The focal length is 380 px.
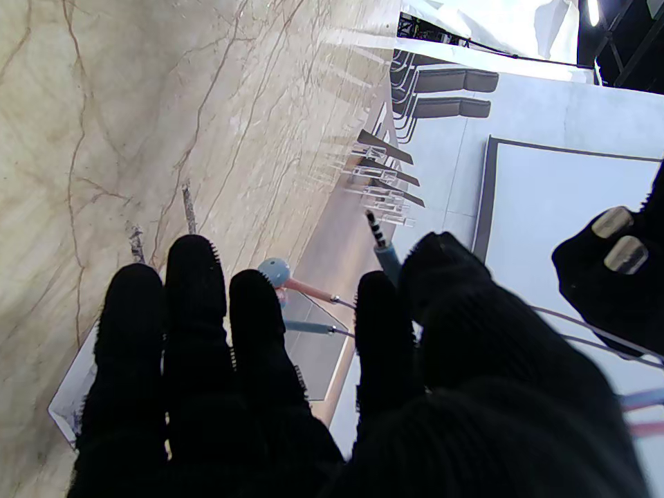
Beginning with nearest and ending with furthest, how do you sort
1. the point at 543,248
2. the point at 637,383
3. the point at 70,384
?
1. the point at 70,384
2. the point at 637,383
3. the point at 543,248

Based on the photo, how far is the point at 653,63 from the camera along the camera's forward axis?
3779 millimetres

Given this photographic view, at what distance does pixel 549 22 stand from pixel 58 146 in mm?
4359

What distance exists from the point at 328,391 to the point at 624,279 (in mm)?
467

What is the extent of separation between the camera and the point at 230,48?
0.825ft

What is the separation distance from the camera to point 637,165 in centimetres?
96.6

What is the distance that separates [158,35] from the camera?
7.25 inches

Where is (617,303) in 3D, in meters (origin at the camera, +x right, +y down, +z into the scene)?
(0.109, 0.021, 0.157)

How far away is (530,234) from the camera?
0.810 meters

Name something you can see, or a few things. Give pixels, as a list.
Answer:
- blue earbud (272,270)
- jack plug (377,231)

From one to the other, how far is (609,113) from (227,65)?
1190 millimetres

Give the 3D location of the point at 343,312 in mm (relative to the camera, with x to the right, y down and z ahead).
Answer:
(17, 106, 633)

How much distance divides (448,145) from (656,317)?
0.908 m

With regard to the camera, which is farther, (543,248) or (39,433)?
(543,248)

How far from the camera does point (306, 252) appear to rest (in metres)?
0.689

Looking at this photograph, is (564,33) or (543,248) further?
(564,33)

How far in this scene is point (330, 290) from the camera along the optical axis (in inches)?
25.74

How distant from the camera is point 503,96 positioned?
44.42 inches
